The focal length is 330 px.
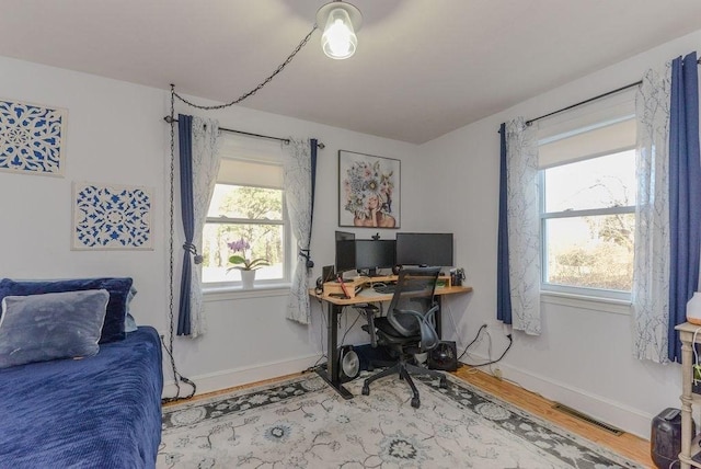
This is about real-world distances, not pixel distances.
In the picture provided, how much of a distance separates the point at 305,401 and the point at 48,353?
1.59 m

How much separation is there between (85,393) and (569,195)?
3.19m

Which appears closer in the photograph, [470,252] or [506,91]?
[506,91]

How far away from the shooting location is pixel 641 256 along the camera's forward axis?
202 cm

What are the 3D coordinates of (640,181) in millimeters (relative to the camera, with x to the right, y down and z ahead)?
(1789, -328, 2020)

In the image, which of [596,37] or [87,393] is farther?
[596,37]

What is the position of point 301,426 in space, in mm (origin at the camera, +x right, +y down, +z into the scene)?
(-318, 1252, 2131)

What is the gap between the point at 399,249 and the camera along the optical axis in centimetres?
339

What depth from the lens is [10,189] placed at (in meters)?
2.12

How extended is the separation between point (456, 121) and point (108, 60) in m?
2.84

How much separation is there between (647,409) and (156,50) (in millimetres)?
3794

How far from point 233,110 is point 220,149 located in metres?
0.39

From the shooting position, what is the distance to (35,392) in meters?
1.35

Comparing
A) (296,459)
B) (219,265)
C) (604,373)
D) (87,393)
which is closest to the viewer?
(87,393)

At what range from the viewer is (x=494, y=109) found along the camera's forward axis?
9.62ft

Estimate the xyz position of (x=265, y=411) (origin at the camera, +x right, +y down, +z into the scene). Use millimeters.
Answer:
(-606, 1263, 2336)

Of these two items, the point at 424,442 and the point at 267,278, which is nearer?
the point at 424,442

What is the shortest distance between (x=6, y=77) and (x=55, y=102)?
0.88 feet

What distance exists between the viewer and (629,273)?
2203 millimetres

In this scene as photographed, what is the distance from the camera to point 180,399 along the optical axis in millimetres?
2533

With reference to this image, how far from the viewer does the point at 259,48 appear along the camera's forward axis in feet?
6.64

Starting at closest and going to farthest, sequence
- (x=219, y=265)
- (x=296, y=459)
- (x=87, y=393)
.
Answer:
(x=87, y=393), (x=296, y=459), (x=219, y=265)

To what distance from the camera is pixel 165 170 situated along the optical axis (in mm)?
2582
